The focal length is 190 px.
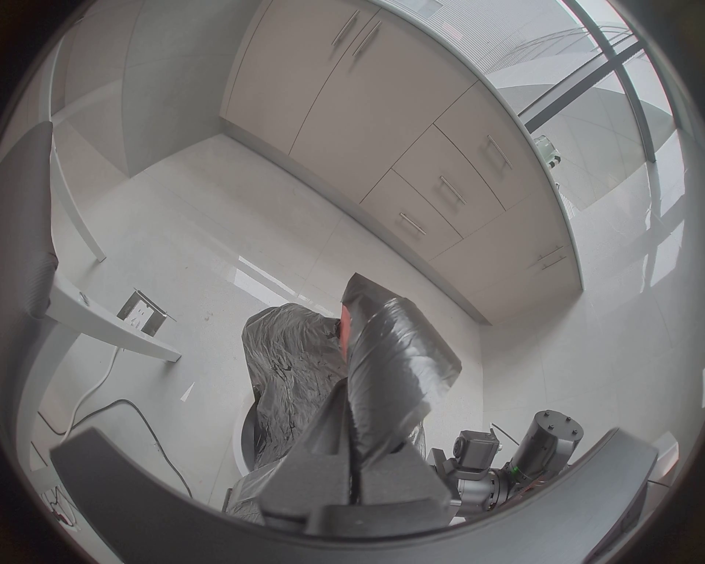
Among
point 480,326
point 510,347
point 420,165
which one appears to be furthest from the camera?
point 480,326

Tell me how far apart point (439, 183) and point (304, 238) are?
1.833 ft

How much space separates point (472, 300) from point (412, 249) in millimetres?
542

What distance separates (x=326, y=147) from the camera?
644 mm

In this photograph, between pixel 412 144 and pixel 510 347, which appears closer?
pixel 412 144

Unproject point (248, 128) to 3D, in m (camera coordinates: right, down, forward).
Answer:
(-0.450, -0.669, 0.621)

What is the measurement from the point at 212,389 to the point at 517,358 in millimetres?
1469

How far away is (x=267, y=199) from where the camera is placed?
685 mm

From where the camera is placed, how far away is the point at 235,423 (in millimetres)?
342

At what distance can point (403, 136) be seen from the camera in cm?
54.6

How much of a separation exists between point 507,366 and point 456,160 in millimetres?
1190

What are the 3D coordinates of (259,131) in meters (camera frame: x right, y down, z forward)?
(-0.393, -0.642, 0.630)

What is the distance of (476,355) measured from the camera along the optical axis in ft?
3.580

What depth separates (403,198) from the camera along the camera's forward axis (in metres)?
0.726

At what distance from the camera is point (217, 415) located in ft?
1.073

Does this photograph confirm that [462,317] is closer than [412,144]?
No

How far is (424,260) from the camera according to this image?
932 millimetres

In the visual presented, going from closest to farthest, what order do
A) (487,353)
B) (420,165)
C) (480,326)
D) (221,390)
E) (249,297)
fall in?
1. (221,390)
2. (249,297)
3. (420,165)
4. (487,353)
5. (480,326)

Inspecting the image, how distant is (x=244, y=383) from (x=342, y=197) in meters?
0.812

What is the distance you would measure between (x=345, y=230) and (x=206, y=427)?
856 mm

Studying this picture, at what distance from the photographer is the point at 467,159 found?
1.759 feet

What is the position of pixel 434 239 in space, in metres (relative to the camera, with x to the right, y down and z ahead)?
(0.382, -0.196, 0.827)

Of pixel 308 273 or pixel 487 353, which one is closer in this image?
pixel 308 273
